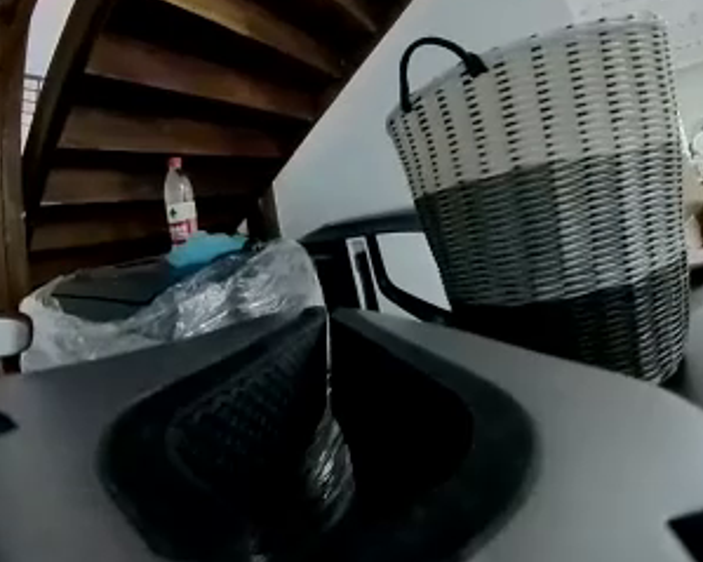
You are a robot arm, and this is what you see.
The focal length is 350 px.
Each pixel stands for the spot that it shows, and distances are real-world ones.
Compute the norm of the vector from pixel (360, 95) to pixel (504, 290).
60.1 in
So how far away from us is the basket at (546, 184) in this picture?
13.8 in
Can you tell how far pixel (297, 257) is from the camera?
32.5 in
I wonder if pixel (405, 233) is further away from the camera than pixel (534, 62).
yes
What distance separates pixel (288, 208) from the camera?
79.6 in
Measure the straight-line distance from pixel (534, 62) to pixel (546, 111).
2.1 in
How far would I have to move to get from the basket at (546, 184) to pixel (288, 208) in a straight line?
70.8 in
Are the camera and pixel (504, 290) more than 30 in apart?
no
